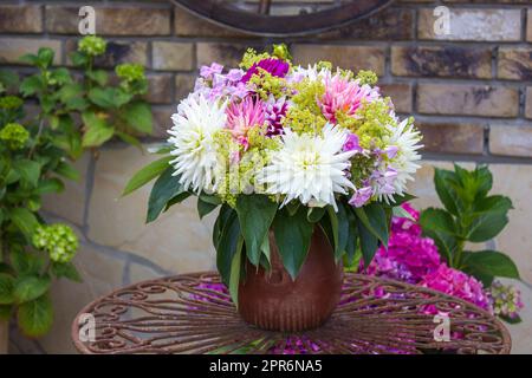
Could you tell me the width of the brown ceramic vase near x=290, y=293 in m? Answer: About 0.15 meters, judging by the image.
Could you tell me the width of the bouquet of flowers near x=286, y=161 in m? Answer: About 0.38 meters, judging by the image.
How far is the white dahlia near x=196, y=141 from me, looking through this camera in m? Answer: Its depth is about 1.66 meters.
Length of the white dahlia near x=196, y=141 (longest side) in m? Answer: It's about 0.13 meters long.
